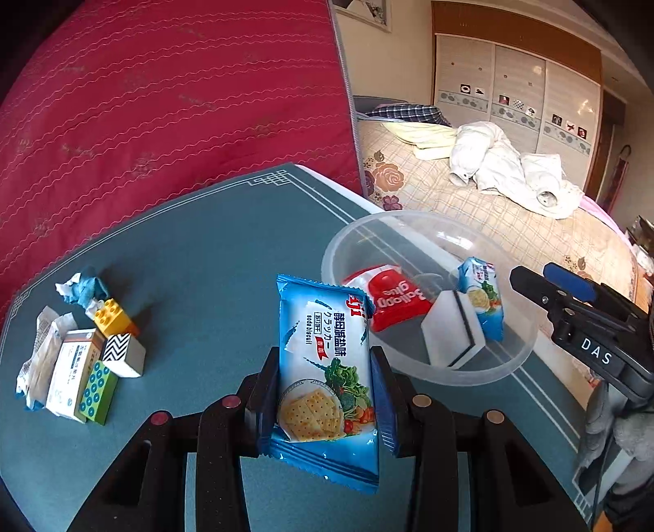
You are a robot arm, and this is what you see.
<question>How far is the spot at pixel x=166, y=110 from me, looking through this camera, in millimetres? Answer in JSON.</question>
<answer>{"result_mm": 380}</answer>
<question>How far is the spot at pixel x=306, y=307 from where the picture was taken, in millimetres? Answer in JSON.</question>
<answer>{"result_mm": 124}</answer>
<question>Need depth of the spot at pixel x=203, y=98 from the camera. Use millimetres. Answer in JSON.</question>
<answer>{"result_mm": 417}</answer>
